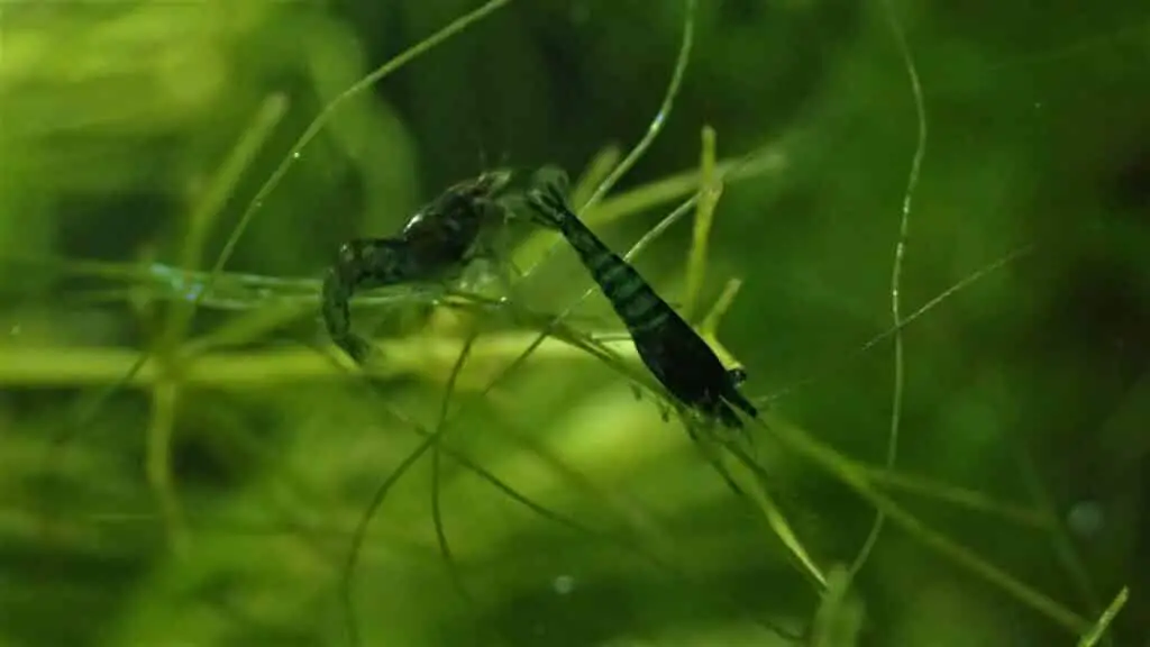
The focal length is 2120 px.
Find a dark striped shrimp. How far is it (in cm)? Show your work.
Pixel: (647, 315)
Edge pixels: (536, 176), (740, 425)
Span in the image = √((740 − 536)² + (425 − 176)²) = 322 px
Real span ≈ 2.0 cm
Distance from the camera = focal length × real span / span in the image = 2120 × 2.0 / 322 = 13.2 cm
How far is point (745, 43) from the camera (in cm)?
14.9
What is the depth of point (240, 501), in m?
0.145
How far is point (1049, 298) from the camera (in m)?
0.146
